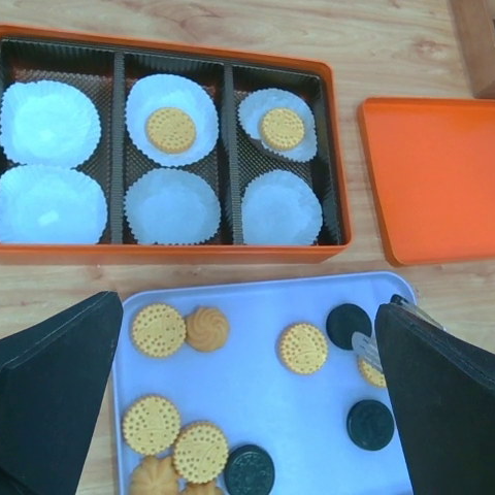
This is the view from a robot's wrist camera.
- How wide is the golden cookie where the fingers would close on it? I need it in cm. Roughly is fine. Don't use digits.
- five centimetres
